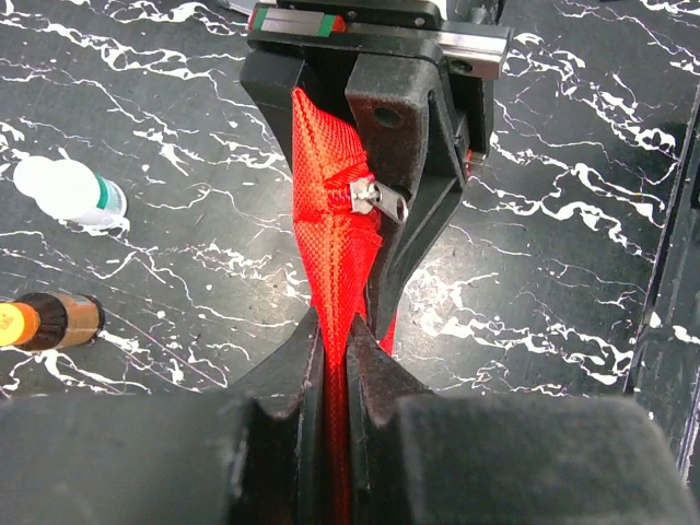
distance from camera to pixel 535,251? (in cm) Digits only. 42.2
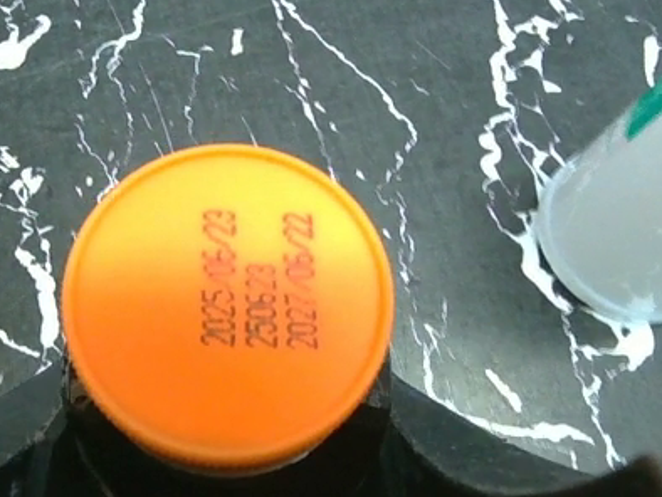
distance from camera to pixel 430,227? (in cm) Digits only. 17.0
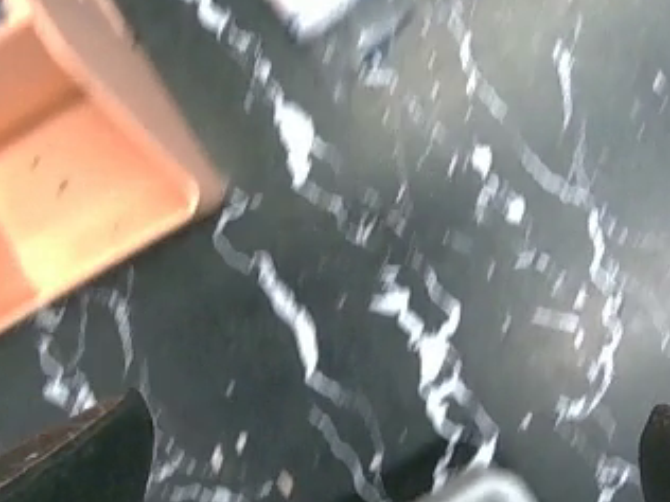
distance from camera to pixel 433,373? (in cm) Digits only. 31.7
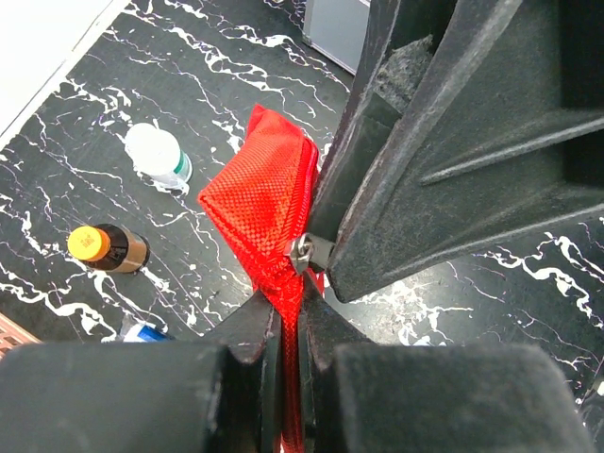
distance from camera to pixel 209,252? (in cm) Digits only. 41.0
